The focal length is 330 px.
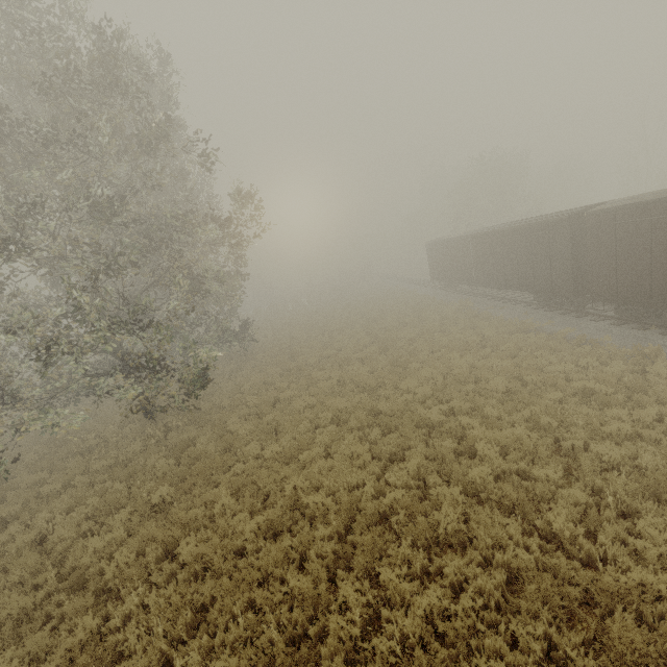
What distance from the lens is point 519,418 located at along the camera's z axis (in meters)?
9.44

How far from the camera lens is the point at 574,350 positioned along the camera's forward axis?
1311cm

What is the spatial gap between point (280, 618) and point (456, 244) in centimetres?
2551

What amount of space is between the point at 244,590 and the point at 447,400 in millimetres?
8433

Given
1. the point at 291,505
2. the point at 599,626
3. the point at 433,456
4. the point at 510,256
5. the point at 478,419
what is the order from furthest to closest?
1. the point at 510,256
2. the point at 478,419
3. the point at 433,456
4. the point at 291,505
5. the point at 599,626

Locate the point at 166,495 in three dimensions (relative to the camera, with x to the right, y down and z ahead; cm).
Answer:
(-457, 443, 912)

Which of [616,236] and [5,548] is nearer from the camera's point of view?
[5,548]

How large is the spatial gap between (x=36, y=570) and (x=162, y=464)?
360 centimetres

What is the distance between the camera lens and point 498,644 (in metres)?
4.49

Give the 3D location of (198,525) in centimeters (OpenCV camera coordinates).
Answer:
(-327, 466, 809)

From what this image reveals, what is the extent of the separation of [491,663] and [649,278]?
13022 mm

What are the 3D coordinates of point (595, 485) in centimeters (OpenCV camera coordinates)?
(540, 313, 688)

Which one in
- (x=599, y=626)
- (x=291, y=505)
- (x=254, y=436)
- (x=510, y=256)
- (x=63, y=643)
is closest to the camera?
(x=599, y=626)

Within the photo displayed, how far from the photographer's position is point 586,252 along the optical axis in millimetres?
14891

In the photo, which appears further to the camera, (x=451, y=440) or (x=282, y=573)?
(x=451, y=440)

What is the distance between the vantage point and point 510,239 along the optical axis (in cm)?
1897

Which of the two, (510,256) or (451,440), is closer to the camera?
(451,440)

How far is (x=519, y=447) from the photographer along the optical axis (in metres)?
8.19

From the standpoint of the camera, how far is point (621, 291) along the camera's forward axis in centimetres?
1276

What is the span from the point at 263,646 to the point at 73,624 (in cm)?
394

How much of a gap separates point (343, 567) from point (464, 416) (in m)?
5.58

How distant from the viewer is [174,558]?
25.0ft

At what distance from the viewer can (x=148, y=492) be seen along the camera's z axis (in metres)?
9.88
